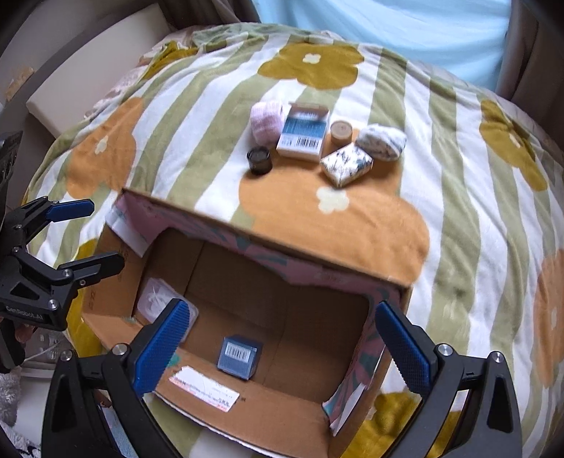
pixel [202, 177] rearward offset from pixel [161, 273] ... 7.0 centimeters.
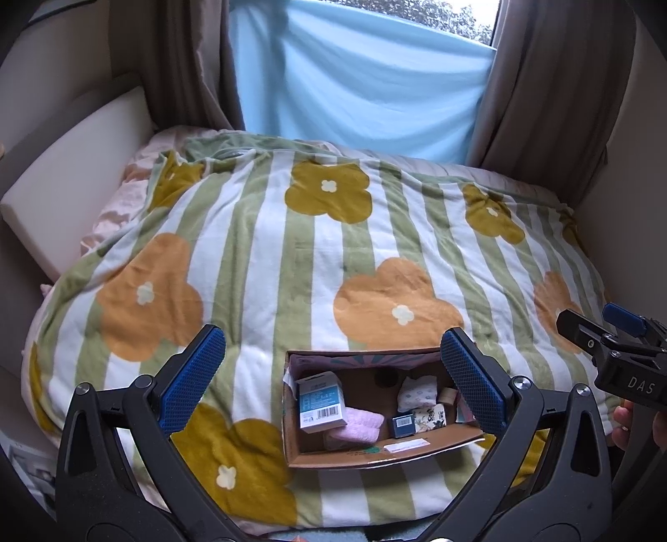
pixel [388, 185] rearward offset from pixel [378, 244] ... 14.8 centimeters.
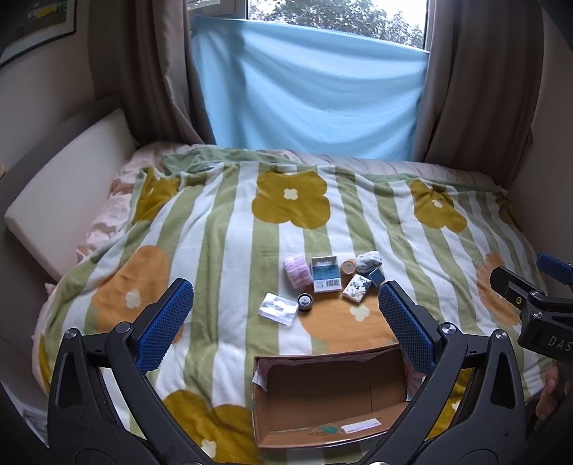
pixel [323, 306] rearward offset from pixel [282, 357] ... 17.5 centimeters.
